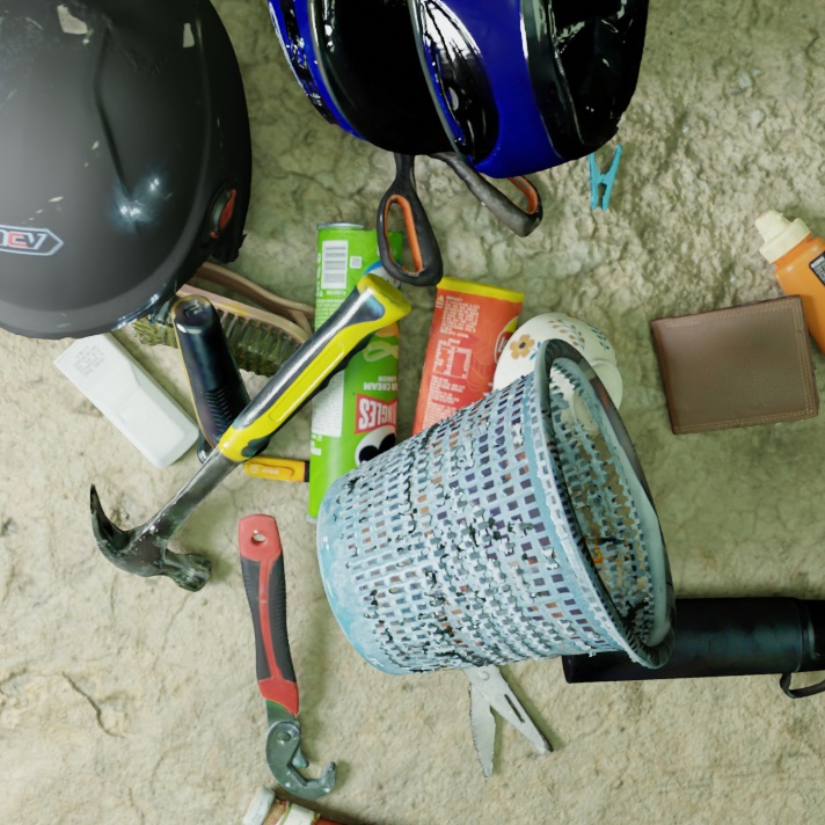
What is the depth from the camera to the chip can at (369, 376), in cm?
84.4
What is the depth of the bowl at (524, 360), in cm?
83.7
